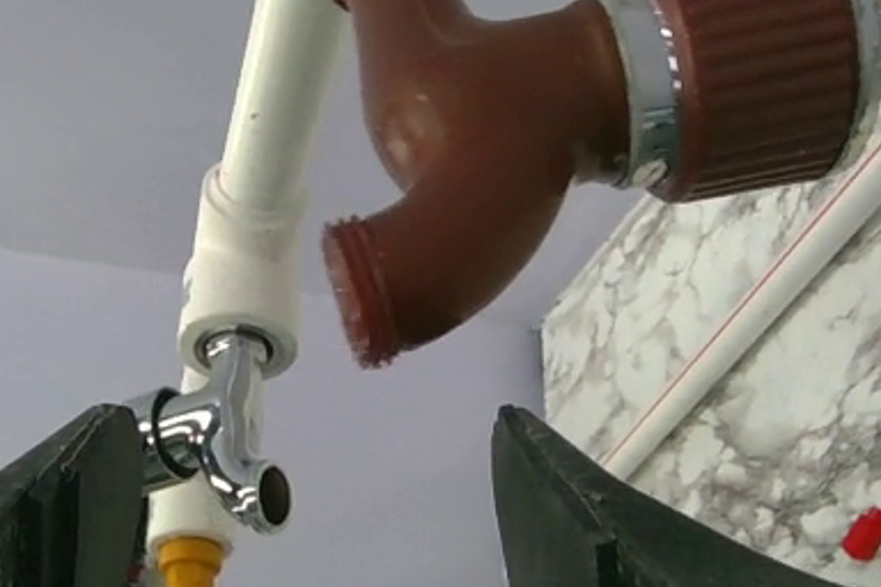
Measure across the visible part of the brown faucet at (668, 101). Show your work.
Physical span ≈ 6.8 cm
Opposite edges: (366, 114), (880, 93)
Apparent span = sqrt((880 - 366)^2 + (114 - 93)^2) = 514 px
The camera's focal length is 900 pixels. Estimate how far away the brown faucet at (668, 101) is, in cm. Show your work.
Depth = focal length * physical span / apparent span = 900 * 6.8 / 514 = 11.9 cm
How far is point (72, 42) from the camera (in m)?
0.70
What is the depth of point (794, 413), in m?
0.58
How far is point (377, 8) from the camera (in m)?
0.14
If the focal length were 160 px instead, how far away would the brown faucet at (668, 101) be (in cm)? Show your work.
Depth = focal length * physical span / apparent span = 160 * 6.8 / 514 = 2.1 cm
